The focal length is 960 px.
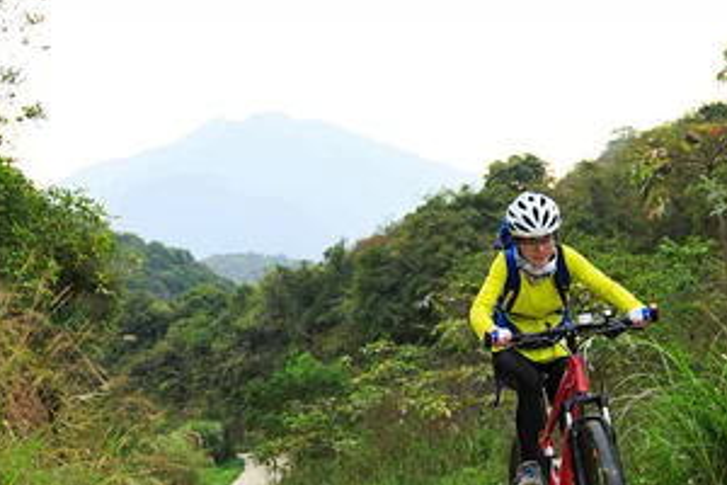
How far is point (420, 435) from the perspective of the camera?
669 inches

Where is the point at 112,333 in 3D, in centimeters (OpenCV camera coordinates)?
(-330, 121, 1297)

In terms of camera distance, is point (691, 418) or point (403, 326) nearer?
point (691, 418)

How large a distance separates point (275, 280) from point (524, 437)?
212ft

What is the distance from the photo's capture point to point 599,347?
1105 centimetres

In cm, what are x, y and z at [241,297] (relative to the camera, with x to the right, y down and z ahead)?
(-986, 450, 7917)

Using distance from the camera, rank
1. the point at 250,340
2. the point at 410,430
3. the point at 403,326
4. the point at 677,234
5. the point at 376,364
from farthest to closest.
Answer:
1. the point at 250,340
2. the point at 403,326
3. the point at 677,234
4. the point at 376,364
5. the point at 410,430

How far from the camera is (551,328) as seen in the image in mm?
4843

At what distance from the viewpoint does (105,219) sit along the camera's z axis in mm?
15933

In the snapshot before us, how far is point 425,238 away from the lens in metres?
46.9

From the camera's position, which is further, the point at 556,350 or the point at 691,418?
the point at 691,418

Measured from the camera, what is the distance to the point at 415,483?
624 inches

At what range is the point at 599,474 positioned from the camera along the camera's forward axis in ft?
13.9

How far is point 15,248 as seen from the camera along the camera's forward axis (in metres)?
10.4

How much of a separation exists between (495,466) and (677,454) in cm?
732

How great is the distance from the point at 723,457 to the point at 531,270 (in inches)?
84.4

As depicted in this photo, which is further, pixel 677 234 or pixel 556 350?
pixel 677 234

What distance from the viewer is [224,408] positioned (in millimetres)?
68175

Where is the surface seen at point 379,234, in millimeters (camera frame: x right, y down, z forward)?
(1068, -504, 62157)

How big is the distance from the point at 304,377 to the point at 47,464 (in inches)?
1056

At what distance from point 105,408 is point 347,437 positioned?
50.7 ft

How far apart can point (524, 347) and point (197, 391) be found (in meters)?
66.8

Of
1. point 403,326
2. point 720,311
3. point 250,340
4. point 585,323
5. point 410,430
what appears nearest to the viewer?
point 585,323
